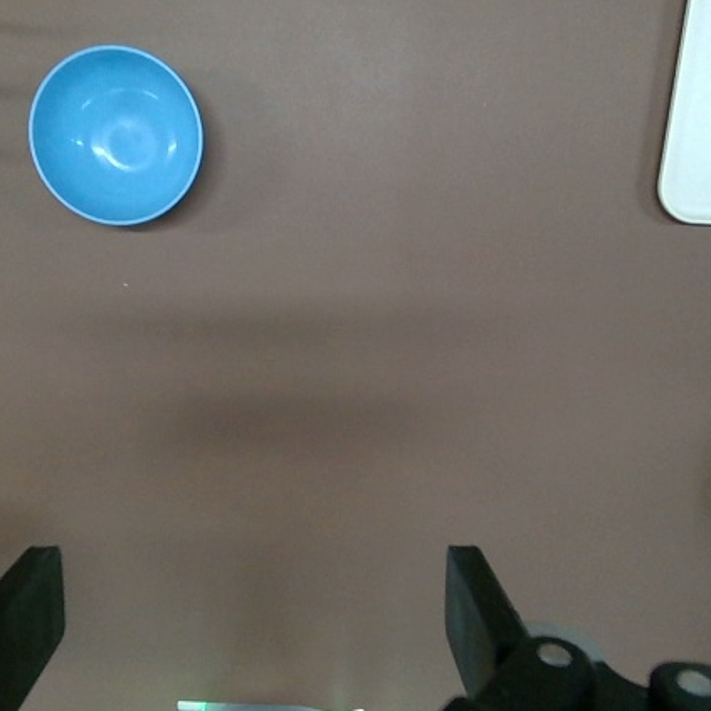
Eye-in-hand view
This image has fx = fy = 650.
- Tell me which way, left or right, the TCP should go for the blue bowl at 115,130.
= left
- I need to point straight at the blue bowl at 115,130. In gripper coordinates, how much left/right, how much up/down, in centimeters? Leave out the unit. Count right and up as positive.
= (-14.1, 18.1)
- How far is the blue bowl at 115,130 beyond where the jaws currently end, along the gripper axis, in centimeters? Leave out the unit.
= 38.6
